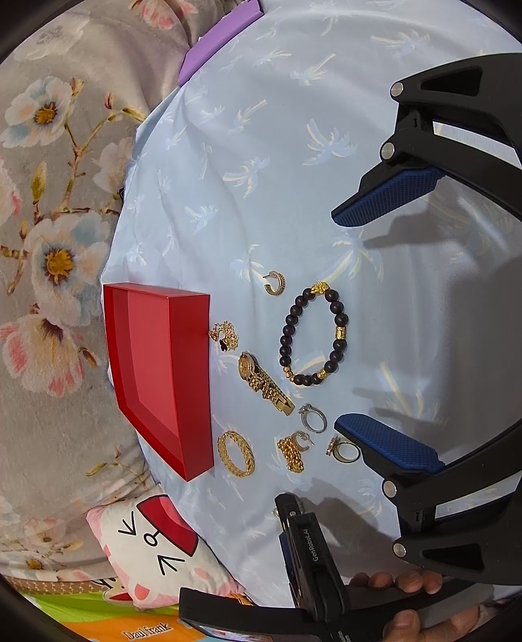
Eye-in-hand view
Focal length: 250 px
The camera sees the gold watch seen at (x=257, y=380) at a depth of 8.0 in.
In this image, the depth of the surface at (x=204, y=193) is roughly 10.0 in.
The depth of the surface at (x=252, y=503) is 9.6 in.
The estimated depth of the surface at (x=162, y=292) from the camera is 9.9 in.
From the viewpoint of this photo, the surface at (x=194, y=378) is 10.1 in away.
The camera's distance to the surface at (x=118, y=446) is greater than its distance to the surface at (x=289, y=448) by 11.0 in.
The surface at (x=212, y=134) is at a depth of 9.0 in.
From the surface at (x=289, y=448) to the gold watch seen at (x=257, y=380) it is 2.6 in.
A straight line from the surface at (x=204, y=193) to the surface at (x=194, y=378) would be 8.3 in long.
